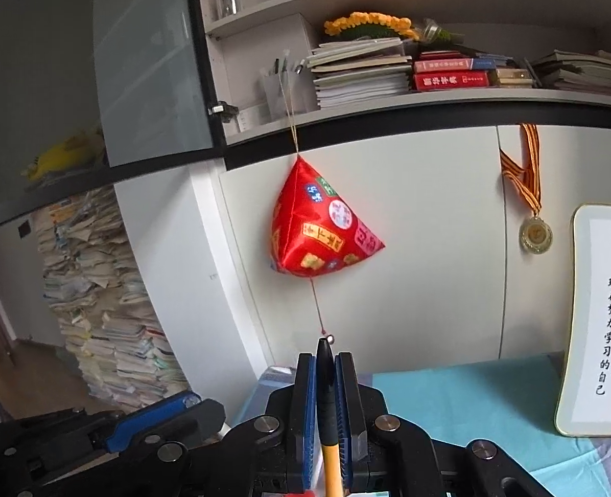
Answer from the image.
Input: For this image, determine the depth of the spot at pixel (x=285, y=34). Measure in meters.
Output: 0.553 m
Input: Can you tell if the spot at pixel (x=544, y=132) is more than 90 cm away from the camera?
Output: no
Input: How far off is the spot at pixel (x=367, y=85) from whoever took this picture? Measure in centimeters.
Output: 52.3 cm
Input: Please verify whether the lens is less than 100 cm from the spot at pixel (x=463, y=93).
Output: yes
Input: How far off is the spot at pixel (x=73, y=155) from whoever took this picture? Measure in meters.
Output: 0.304 m
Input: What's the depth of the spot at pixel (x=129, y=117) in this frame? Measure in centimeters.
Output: 39.3 cm
